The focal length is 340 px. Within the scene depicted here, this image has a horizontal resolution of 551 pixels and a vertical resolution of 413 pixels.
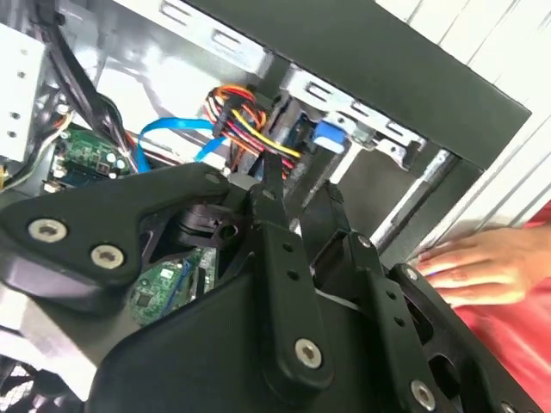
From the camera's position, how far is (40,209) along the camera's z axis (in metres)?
0.07

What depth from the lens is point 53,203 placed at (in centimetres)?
7.1

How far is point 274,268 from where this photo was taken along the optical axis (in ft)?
0.26

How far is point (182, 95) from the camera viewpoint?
0.32 m

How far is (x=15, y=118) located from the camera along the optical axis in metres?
0.16

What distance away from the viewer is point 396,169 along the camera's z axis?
241mm

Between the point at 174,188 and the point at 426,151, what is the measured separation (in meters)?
0.14

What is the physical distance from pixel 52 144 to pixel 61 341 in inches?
12.34

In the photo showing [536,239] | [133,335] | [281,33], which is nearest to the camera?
[133,335]

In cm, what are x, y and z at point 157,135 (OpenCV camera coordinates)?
(-11.4, -6.8, 33.5)

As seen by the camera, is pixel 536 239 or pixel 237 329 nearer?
pixel 237 329

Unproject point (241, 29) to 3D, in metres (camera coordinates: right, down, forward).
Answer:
(-0.013, -0.072, 0.140)

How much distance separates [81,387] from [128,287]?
0.064ft

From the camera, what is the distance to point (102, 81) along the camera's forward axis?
0.994 ft

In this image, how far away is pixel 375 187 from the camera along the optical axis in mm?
259

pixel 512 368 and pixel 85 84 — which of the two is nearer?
pixel 85 84

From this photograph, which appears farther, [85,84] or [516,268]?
[516,268]

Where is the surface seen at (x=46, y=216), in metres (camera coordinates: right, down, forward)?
(-0.045, 0.002, 0.067)

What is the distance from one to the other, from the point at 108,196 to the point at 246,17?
98mm

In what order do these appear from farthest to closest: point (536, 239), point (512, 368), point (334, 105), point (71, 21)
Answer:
1. point (512, 368)
2. point (536, 239)
3. point (71, 21)
4. point (334, 105)

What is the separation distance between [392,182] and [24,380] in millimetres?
392

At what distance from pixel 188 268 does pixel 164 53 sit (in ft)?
0.73

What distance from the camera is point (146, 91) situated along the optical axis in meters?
0.31
